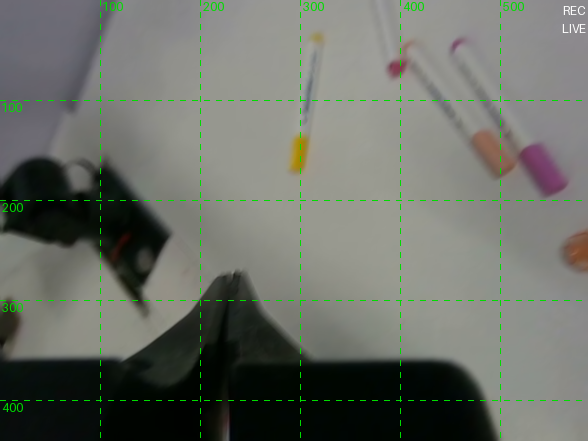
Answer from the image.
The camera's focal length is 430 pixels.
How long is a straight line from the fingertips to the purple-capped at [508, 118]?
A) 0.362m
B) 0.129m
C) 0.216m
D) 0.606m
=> C)
